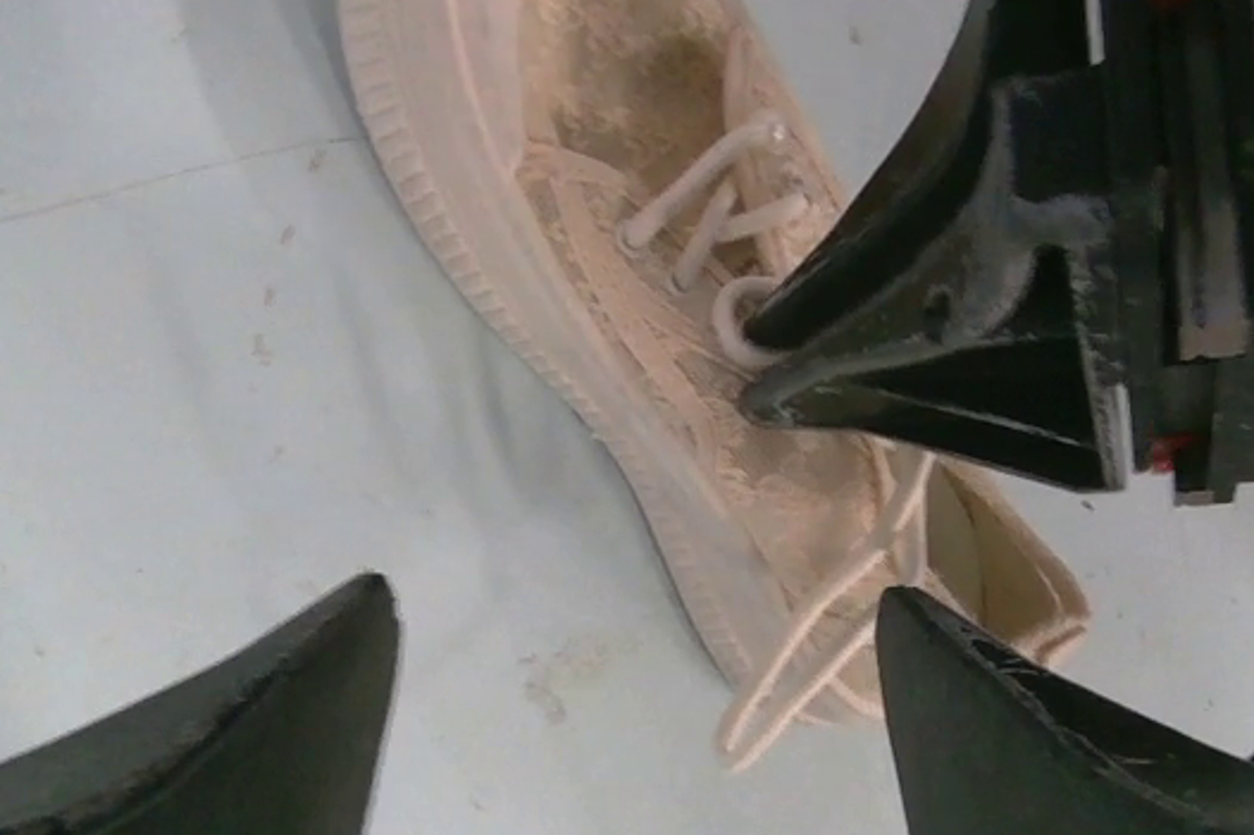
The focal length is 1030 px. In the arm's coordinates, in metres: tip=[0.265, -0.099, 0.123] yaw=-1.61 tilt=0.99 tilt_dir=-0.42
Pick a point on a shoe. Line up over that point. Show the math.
Shoe: at (585, 122)
Spot straight below the gripper: (396, 557)
Error right in the picture: about 0.030 m
Error up in the picture: about 0.098 m
Picture right, in the arm's axes = (cos(yaw), sin(yaw)) = (cos(-1.61), sin(-1.61)) = (-0.039, -0.999)
Picture up, in the arm's axes = (-sin(yaw), cos(yaw)) = (0.999, -0.039)
Move = error right * picture right + error up * picture up = 0.030 * (-0.039, -0.999) + 0.098 * (0.999, -0.039) = (0.097, -0.034) m
Goal = tip + move = (0.265, -0.099) + (0.097, -0.034) = (0.362, -0.133) m
Length of the move = sqrt(0.097^2 + (-0.034)^2) = 0.103 m
Lined up to begin with (within 0.02 m)? 0.103 >= 0.02, so no
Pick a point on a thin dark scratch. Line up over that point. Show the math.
Thin dark scratch: at (320, 144)
Spot straight below the gripper: (396, 557)
Error right in the picture: about -0.019 m
Error up in the picture: about 0.098 m
Picture right, in the arm's axes = (cos(yaw), sin(yaw)) = (cos(-1.61), sin(-1.61)) = (-0.039, -0.999)
Picture up, in the arm's axes = (-sin(yaw), cos(yaw)) = (0.999, -0.039)
Move = error right * picture right + error up * picture up = -0.019 * (-0.039, -0.999) + 0.098 * (0.999, -0.039) = (0.099, 0.015) m
Goal = tip + move = (0.265, -0.099) + (0.099, 0.015) = (0.364, -0.084) m
Length of the move = sqrt(0.099^2 + 0.015^2) = 0.100 m
Lined up to begin with (within 0.02 m)? 0.100 >= 0.02, so no
